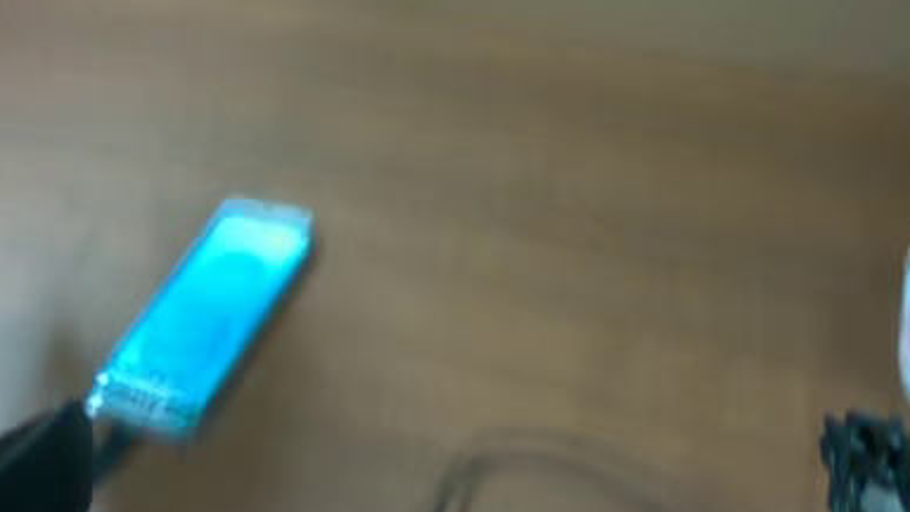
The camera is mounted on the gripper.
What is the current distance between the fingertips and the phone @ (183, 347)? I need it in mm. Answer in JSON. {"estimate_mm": 364}
